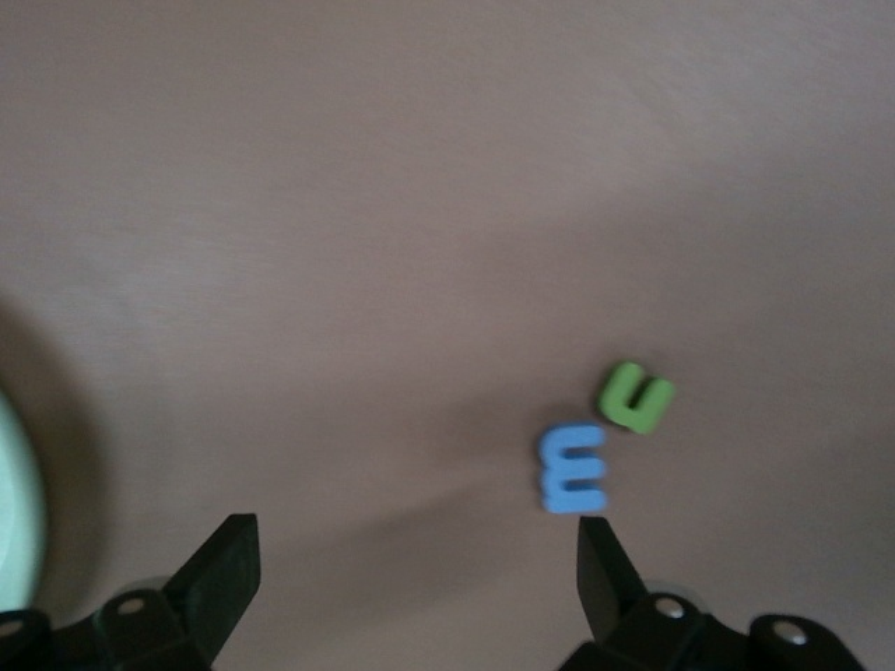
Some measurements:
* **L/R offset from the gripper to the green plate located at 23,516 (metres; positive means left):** +0.150
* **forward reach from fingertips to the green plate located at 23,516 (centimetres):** 3.6
